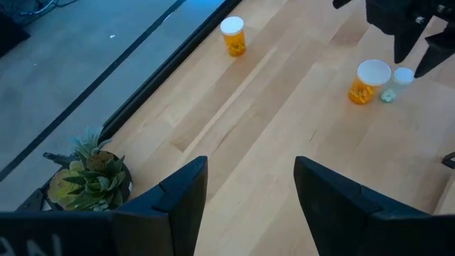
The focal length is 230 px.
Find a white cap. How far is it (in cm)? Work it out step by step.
Position in the image: (232, 24)
Edges: (220, 25), (243, 25)
Size in pixels = 243 − 220 = 23 px
Real size ≈ 4.4 cm
Distance from the camera = focal length × real size / size in pixels = 230 × 4.4 / 23 = 44.0 cm
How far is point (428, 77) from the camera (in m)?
0.395
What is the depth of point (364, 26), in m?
0.465
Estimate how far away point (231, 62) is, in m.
0.486
